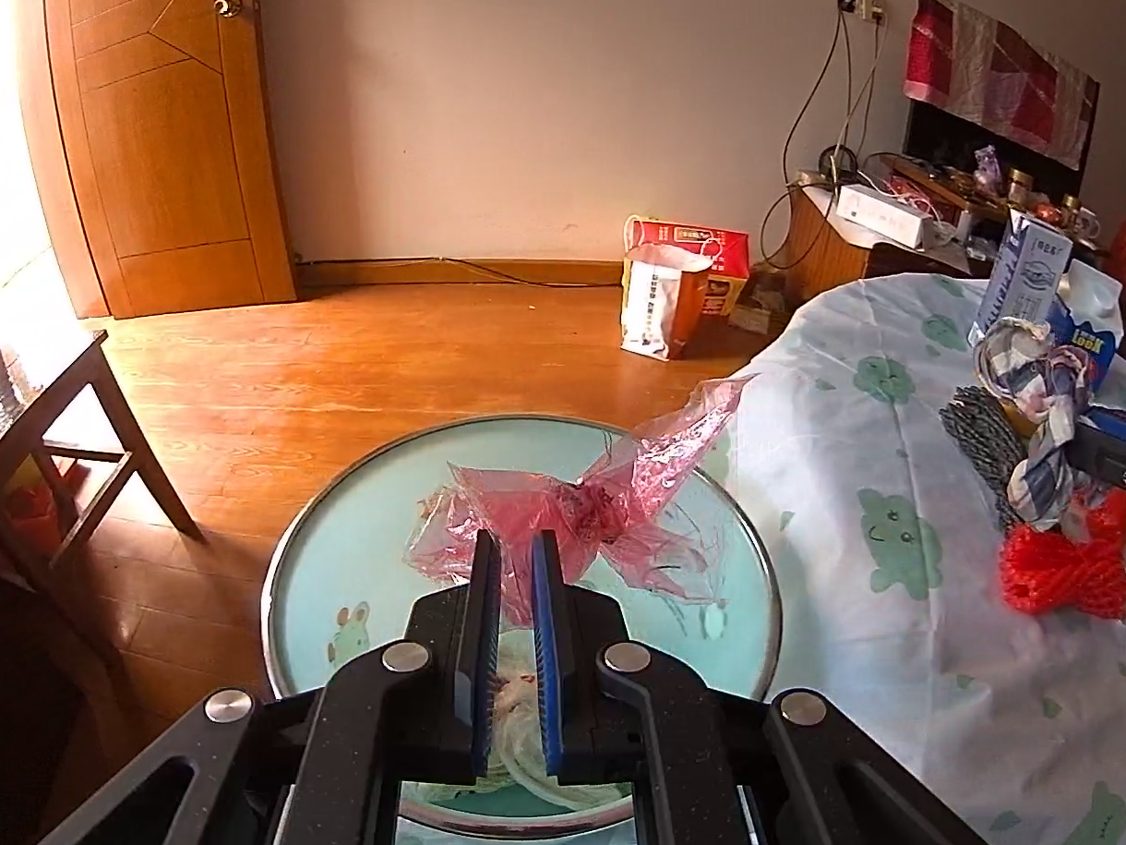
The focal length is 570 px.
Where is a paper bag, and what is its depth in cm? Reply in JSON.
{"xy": [664, 294], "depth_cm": 136.2}
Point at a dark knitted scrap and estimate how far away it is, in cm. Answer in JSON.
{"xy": [976, 423], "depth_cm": 26.3}
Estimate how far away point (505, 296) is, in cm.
172.6
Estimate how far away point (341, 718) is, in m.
0.06
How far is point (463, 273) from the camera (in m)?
1.78
